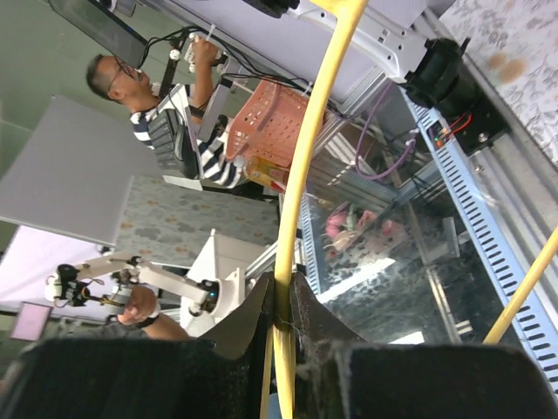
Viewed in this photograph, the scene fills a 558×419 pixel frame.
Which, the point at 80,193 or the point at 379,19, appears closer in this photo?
the point at 379,19

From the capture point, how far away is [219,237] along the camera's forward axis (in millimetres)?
1662

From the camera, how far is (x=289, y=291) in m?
0.096

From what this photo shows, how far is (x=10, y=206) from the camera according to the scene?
1880 mm

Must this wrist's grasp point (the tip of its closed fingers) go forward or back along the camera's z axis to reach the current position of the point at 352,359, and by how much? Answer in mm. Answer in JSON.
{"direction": "back", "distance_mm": 116}

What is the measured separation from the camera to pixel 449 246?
53.1 cm

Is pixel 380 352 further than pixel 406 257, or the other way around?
pixel 406 257

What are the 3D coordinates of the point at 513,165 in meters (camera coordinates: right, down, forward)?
(0.331, -0.069, 0.483)

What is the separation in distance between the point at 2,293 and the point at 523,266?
351.2 cm

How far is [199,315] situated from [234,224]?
1569 millimetres

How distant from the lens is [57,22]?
7.365ft

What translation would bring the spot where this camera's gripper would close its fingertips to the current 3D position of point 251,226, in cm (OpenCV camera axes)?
(-23.6, 8.1, 247.7)

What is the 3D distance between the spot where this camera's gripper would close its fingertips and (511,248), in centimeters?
43.2

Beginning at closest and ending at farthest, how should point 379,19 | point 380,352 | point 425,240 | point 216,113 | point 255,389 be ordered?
point 380,352, point 255,389, point 379,19, point 425,240, point 216,113

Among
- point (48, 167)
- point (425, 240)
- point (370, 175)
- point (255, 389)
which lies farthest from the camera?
point (48, 167)

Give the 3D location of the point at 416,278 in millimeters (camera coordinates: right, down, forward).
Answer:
(223, 107, 565)

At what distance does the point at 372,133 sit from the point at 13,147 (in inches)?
127.21

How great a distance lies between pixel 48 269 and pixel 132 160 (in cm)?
136.9

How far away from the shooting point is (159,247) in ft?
7.050

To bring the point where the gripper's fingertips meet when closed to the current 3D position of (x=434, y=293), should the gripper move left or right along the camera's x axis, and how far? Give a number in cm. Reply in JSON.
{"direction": "right", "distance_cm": 23.8}

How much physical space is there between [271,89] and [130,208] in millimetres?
1585

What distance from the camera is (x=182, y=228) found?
7.629 feet

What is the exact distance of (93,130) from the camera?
2459 millimetres

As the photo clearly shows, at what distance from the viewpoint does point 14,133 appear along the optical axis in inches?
107.97

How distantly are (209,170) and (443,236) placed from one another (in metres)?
1.442

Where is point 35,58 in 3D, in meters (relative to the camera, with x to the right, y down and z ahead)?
(-1.749, -1.094, 2.383)

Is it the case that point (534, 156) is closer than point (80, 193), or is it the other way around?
point (534, 156)
